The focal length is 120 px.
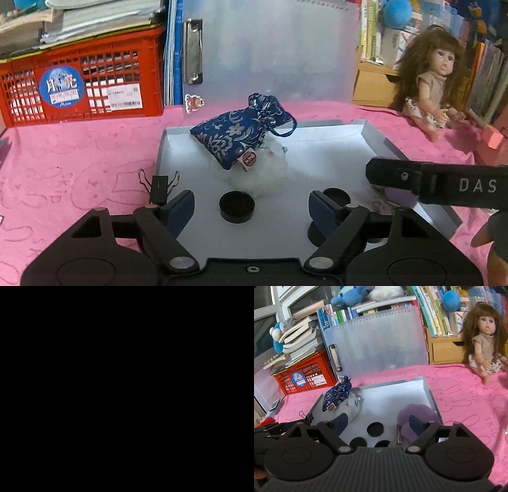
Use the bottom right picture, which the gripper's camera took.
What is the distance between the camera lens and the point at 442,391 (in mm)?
264

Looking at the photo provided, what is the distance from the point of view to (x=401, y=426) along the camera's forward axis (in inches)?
7.38

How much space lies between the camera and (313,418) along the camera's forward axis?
0.27m

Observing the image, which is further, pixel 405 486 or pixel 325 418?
pixel 325 418

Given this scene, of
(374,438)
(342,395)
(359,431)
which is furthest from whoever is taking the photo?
(342,395)

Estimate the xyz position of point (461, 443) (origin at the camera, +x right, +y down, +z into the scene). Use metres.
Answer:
(0.048, 0.034, 0.052)

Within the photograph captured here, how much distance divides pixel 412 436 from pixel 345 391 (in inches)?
6.49

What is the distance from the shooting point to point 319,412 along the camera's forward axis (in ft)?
0.98

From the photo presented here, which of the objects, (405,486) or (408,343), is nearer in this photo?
(405,486)

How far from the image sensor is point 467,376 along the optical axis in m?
0.28

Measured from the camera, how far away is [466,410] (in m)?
0.20

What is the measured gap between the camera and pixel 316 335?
0.34 meters

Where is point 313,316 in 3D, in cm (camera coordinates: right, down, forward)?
(-23.7, -25.2, 31.9)

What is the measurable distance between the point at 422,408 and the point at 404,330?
25.4cm

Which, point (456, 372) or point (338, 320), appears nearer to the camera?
point (456, 372)

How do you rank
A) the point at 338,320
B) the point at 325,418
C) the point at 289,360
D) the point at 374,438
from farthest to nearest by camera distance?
the point at 289,360 → the point at 338,320 → the point at 325,418 → the point at 374,438

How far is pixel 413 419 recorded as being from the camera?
11.5 centimetres

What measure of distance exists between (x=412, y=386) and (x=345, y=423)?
0.22 metres

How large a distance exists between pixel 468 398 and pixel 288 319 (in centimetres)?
70.9

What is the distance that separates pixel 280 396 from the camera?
48.6cm

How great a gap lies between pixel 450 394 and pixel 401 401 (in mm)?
122

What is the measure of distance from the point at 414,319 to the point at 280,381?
0.69 meters

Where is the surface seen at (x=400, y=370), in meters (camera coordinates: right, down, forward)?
(0.068, -0.055, 0.384)
